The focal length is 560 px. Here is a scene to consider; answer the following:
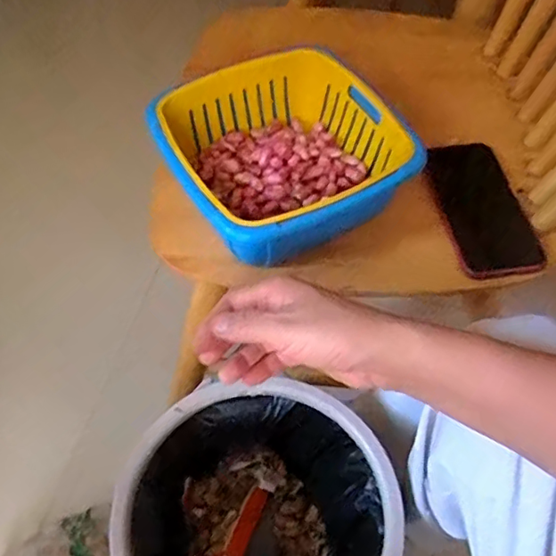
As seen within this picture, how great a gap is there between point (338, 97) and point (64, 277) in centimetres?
69.9

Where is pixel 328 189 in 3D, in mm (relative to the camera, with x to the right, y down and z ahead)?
(47, -83, 523)

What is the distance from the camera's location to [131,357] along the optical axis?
3.459ft

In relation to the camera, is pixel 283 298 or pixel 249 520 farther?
pixel 249 520

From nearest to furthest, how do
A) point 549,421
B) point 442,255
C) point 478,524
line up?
point 549,421 < point 478,524 < point 442,255

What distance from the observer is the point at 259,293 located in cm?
38.4

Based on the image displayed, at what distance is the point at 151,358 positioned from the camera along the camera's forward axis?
1.065m

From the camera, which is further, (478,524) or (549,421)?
(478,524)

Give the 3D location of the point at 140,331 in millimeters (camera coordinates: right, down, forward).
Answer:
(-263, 101, 1072)

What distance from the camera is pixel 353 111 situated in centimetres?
54.8

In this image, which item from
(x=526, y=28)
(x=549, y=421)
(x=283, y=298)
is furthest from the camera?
(x=526, y=28)

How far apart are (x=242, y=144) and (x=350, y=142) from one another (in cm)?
10.8

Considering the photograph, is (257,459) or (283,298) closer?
(283,298)

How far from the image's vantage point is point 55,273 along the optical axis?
41.30 inches

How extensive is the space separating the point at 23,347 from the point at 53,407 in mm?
119

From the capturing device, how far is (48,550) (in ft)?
2.202

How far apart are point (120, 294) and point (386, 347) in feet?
2.719

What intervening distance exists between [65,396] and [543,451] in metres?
0.848

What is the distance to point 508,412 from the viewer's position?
327mm

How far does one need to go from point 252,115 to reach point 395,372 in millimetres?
343

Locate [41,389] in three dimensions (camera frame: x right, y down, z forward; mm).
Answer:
(-408, 193, 969)

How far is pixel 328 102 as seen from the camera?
0.569 metres

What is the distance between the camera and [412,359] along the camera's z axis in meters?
0.335
